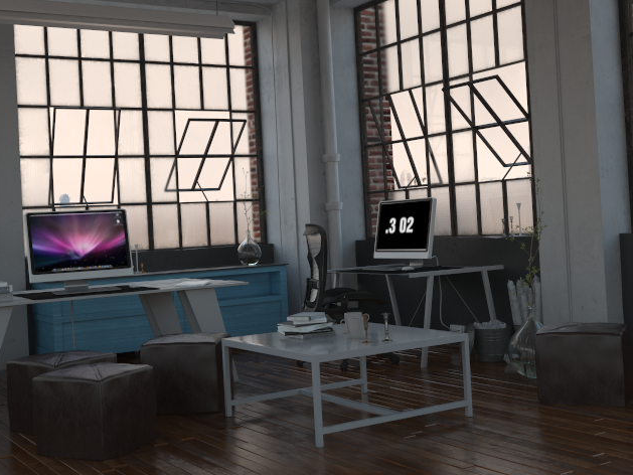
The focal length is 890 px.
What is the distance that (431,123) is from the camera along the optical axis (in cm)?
789

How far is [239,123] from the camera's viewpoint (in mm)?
8615

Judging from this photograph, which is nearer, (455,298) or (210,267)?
(455,298)

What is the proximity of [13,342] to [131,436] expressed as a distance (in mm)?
3390

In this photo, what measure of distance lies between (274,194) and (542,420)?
15.5 feet

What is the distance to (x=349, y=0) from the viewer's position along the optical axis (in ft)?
27.5

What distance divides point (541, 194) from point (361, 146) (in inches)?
103

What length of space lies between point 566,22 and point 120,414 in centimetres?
400

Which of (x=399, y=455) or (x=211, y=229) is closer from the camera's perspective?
(x=399, y=455)

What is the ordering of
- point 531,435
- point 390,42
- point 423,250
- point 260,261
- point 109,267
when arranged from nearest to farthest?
1. point 531,435
2. point 109,267
3. point 423,250
4. point 390,42
5. point 260,261

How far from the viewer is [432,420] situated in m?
4.81

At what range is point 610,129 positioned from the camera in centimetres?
610

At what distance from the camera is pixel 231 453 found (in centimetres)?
430

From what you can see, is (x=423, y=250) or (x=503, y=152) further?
(x=503, y=152)

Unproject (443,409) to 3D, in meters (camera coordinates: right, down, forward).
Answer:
(0.66, 0.90, 4.75)

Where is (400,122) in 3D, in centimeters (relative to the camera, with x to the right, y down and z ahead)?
(76, -105, 816)

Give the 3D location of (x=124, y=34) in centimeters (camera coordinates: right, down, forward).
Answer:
(-181, -191, 829)

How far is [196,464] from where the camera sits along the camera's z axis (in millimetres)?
4123

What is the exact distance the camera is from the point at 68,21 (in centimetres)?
605

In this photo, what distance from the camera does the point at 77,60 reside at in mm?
8045

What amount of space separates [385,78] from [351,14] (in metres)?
0.81

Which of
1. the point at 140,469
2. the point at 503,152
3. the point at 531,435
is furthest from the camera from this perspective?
the point at 503,152

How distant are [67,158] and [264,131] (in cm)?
204
